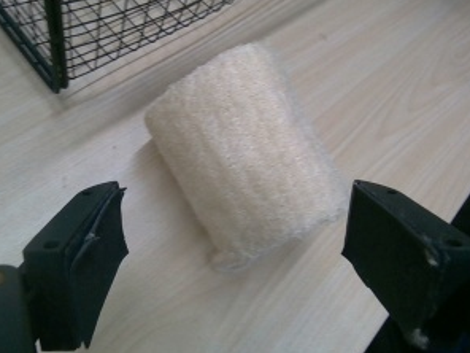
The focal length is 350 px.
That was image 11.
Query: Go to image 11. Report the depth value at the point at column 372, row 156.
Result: The depth is 23.5 cm.
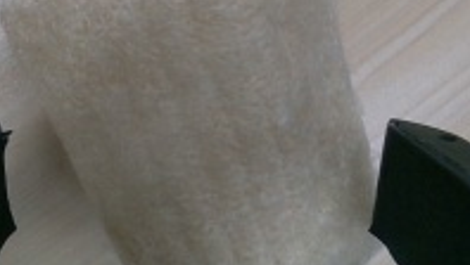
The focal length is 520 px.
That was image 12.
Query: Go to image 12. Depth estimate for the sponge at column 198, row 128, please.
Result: Close to 8.9 cm.
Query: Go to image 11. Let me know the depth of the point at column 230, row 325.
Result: It's 16.3 cm away.
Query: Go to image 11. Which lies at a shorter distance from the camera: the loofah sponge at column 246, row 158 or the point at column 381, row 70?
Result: the loofah sponge at column 246, row 158
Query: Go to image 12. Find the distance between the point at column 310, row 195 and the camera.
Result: Approximately 9.7 cm.
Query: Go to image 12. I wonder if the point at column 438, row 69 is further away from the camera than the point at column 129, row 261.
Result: Yes.
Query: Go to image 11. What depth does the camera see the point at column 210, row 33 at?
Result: It's 21.8 cm away.
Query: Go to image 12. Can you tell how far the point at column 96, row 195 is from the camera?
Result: The depth is 10.1 cm.
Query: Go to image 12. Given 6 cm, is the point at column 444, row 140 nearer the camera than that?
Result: No.
